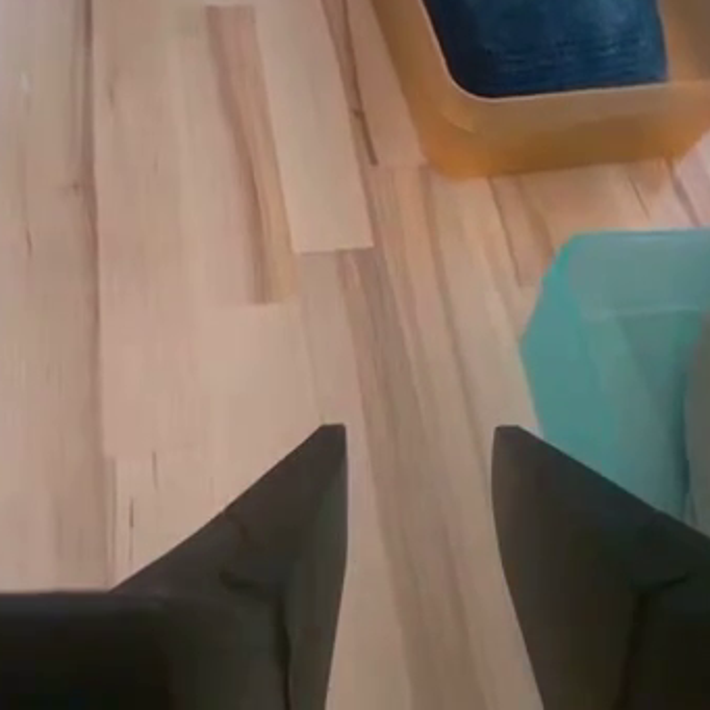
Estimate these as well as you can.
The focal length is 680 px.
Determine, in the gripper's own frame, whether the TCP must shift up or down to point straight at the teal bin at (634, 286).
down
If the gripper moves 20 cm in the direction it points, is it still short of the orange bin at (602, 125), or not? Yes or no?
Yes.
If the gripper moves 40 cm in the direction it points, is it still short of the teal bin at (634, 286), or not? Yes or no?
No.
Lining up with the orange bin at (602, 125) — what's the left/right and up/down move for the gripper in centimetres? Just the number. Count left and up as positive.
-11.1, 3.7
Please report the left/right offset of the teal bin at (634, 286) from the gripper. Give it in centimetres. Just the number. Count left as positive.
-12.2
